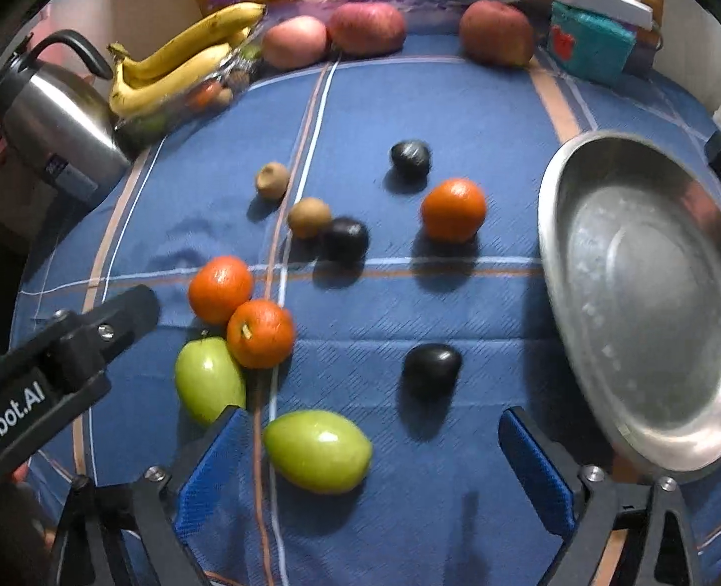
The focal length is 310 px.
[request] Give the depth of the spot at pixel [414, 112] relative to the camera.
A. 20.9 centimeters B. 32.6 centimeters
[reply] A. 20.9 centimeters
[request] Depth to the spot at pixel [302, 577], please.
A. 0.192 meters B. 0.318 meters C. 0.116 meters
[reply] C. 0.116 meters
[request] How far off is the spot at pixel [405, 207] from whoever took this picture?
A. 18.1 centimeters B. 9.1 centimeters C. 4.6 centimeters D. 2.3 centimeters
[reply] A. 18.1 centimeters
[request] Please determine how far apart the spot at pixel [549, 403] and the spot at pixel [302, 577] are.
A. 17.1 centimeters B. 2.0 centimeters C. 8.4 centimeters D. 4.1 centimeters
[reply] A. 17.1 centimeters
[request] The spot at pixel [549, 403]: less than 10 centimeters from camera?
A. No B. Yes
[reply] A. No
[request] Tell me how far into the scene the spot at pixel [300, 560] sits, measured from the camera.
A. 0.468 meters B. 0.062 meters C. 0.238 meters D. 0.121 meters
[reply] D. 0.121 meters
